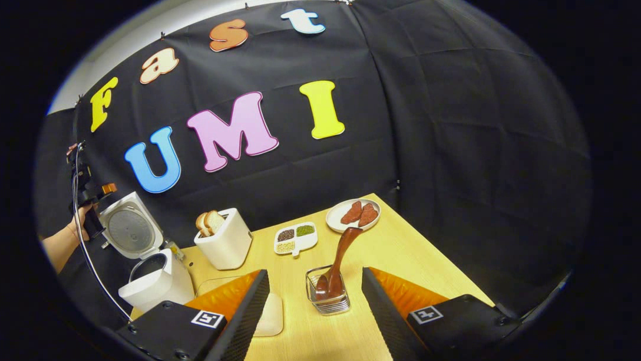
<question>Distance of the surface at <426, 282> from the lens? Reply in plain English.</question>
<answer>The surface at <426, 282> sits 30.9 cm from the camera.</answer>
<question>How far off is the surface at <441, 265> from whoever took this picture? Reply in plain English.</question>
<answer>The estimated depth of the surface at <441, 265> from the camera is 33.7 cm.</answer>
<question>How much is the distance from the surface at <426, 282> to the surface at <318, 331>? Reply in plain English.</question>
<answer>The vector from the surface at <426, 282> to the surface at <318, 331> has a length of 25.9 cm.</answer>
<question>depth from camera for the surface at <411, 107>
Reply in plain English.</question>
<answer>The surface at <411, 107> is at a depth of 75.3 cm.</answer>
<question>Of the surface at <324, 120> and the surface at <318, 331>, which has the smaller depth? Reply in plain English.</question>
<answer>Of the two, the surface at <324, 120> and the surface at <318, 331>, the one nearest the camera is the surface at <318, 331>.</answer>
